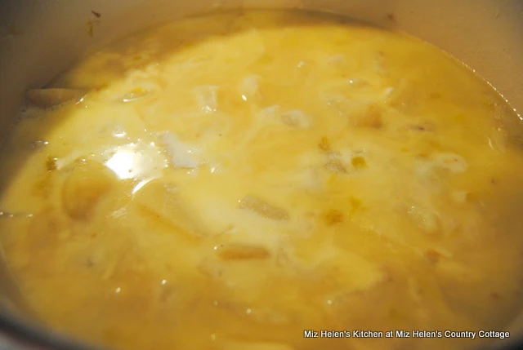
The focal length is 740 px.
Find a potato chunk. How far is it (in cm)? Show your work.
Position in the image: (166, 207)
Edges: (141, 188), (200, 233)
Span in pixels = sqrt((200 - 141)**2 + (233 - 188)**2) = 74 px
Physical span ~ 3.4 cm
Depth = focal length * physical span / span in pixels = 740 * 3.4 / 74 = 34.0 cm
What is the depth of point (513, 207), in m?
0.348
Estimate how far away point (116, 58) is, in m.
0.425
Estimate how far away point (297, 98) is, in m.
0.393
